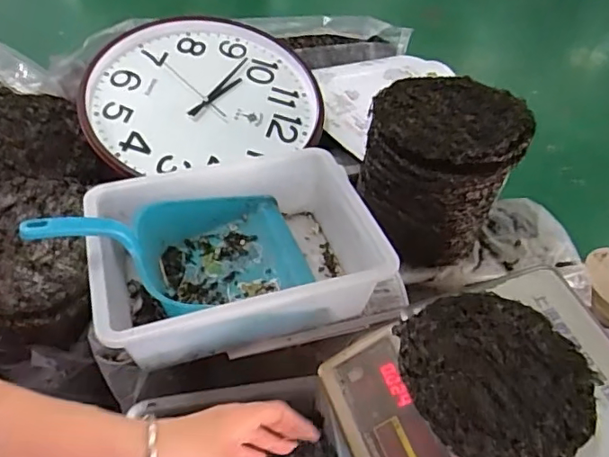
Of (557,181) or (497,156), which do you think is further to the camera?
(557,181)

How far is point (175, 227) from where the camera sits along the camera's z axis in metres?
0.800

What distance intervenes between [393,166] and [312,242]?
192 mm

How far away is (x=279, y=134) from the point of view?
966mm

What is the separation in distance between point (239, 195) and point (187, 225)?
0.092m

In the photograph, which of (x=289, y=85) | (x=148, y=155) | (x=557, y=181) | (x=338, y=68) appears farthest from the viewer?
(x=557, y=181)

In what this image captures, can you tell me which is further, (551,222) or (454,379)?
(551,222)

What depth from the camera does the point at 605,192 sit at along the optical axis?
7.449 feet

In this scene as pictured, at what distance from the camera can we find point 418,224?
2.484 feet

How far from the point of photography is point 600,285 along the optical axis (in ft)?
2.977

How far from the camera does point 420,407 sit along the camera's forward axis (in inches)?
20.98

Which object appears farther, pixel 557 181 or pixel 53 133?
pixel 557 181

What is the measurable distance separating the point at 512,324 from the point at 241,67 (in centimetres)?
68.2

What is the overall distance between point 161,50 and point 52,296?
21.04 inches

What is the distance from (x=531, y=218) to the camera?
0.933 m

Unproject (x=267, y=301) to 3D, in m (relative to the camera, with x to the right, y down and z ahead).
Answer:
(-0.042, 0.084, 0.620)

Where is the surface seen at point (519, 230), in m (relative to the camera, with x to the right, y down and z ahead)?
(0.356, 0.004, 0.897)

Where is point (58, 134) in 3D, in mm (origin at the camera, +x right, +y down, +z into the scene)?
(-409, -157, 905)

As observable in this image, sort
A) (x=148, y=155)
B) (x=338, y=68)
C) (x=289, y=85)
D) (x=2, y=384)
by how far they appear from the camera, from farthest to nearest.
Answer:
(x=338, y=68), (x=289, y=85), (x=148, y=155), (x=2, y=384)

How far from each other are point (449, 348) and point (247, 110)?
586mm

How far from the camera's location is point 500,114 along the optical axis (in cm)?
72.8

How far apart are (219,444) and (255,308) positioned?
0.215m

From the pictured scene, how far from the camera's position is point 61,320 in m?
0.722
